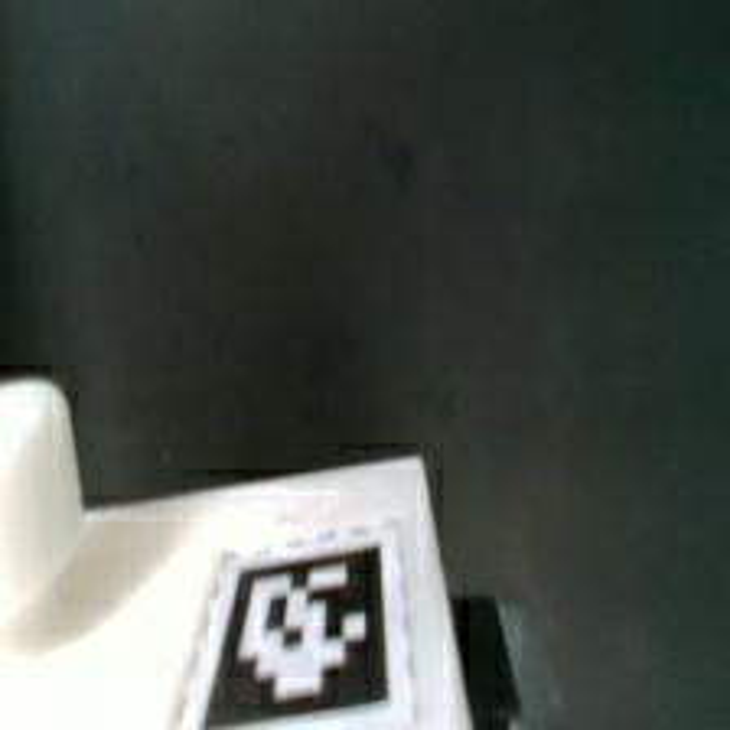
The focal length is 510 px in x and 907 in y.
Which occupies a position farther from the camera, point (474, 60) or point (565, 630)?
point (565, 630)

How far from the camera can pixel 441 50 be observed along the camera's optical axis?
0.126m

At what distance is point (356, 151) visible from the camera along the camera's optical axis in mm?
130

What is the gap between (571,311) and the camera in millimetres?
135

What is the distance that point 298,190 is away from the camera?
131 millimetres

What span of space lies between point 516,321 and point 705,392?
52mm

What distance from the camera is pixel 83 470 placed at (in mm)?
142

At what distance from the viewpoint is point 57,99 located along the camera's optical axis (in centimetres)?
12.8

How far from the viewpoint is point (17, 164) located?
0.130m

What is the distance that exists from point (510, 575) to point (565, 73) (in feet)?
0.252

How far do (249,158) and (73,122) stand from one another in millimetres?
44

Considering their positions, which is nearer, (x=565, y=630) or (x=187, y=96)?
(x=187, y=96)

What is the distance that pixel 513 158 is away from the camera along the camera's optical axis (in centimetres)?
13.0

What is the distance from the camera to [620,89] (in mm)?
127

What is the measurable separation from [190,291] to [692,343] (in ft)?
0.434

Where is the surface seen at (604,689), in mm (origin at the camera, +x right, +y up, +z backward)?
(68, -54, -151)

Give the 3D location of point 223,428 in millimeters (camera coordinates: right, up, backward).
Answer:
(-40, -11, -140)

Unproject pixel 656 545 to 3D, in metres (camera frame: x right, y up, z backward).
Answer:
(0.080, -0.029, -0.144)

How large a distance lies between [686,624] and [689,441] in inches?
1.23

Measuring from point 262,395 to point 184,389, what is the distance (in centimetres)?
2.1
